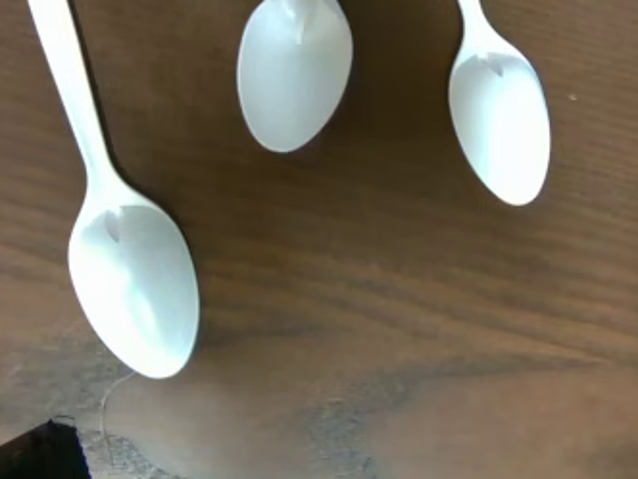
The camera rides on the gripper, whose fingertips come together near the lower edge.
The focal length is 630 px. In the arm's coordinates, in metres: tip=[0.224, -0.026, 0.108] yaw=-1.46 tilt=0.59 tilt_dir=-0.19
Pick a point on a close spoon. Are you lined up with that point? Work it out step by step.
Close spoon: at (131, 266)
Spot straight below the gripper: (297, 371)
Gap right in the image ~ -0.054 m
Gap up in the image ~ 0.034 m
Image right, in the arm's axes = (cos(yaw), sin(yaw)) = (cos(-1.46), sin(-1.46)) = (0.111, -0.994)
Image up, in the arm's axes = (-sin(yaw), cos(yaw)) = (0.994, 0.111)
Move = gap right * image right + gap up * image up = -0.054 * (0.111, -0.994) + 0.034 * (0.994, 0.111) = (0.028, 0.057) m
Goal = tip + move = (0.224, -0.026) + (0.028, 0.057) = (0.252, 0.031) m
Length of the move = sqrt(0.028**2 + 0.057**2) = 0.064 m
Lined up (within 0.02 m)? 0.064 >= 0.02, so no
